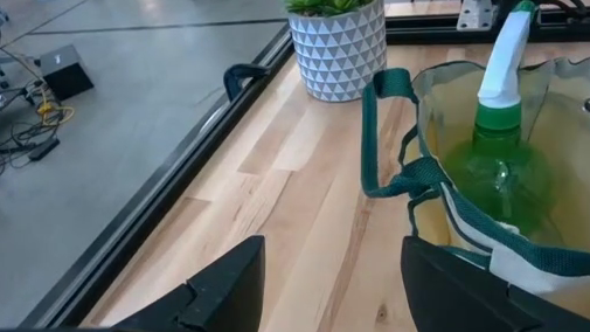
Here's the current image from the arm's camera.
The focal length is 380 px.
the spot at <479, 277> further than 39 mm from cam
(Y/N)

Y

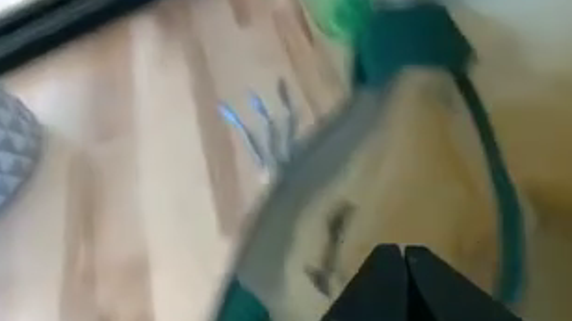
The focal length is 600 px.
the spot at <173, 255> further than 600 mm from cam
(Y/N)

N

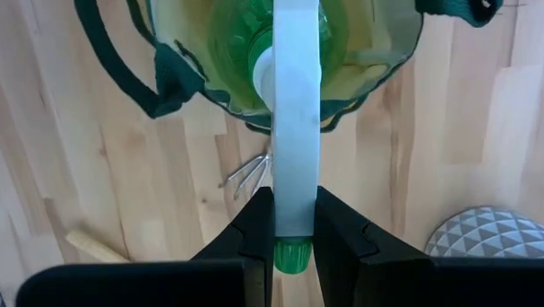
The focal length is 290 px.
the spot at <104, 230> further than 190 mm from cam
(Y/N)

Y

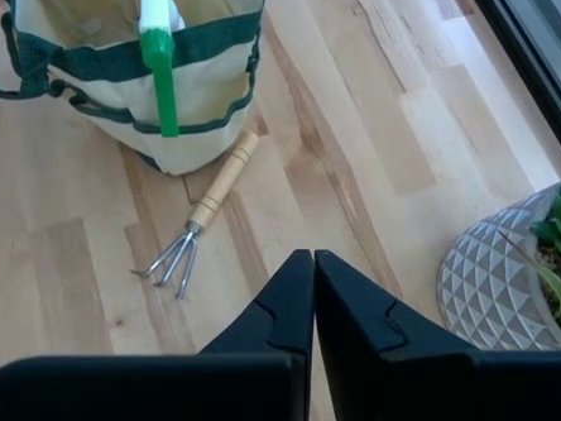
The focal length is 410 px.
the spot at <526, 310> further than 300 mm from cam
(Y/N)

N

